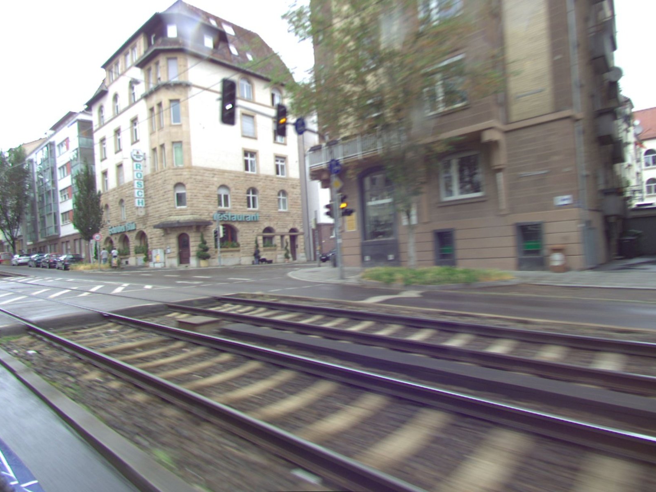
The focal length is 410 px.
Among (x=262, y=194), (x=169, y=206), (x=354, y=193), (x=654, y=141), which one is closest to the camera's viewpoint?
(x=354, y=193)

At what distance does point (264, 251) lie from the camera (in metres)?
37.4

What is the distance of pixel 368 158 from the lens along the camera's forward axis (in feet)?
63.2

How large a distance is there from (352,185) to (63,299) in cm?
1353

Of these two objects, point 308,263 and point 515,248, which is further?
point 308,263

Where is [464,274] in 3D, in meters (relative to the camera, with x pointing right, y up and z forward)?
(3.99, -0.83, 12.09)

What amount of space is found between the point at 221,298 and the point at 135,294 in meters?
2.03

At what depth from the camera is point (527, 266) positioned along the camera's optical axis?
45.6 ft

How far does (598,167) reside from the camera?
16522mm

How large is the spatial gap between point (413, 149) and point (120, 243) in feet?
113

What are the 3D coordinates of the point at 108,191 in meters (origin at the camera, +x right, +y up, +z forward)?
(-21.87, 5.32, 40.40)

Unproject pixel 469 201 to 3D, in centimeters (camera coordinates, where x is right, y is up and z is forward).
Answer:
(556, 171, 1618)

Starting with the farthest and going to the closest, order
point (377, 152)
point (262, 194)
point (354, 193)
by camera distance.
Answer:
point (262, 194) → point (354, 193) → point (377, 152)

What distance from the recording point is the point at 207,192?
33.5 meters

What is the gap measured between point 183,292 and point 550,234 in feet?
39.8

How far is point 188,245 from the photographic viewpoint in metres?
32.9

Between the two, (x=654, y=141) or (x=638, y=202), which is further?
(x=654, y=141)

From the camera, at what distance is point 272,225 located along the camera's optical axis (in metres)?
39.0

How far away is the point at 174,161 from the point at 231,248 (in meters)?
8.30

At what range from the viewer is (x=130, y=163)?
121ft

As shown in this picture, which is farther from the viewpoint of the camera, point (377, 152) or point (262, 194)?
point (262, 194)

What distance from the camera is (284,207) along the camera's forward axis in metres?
39.9

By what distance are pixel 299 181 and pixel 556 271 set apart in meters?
31.4
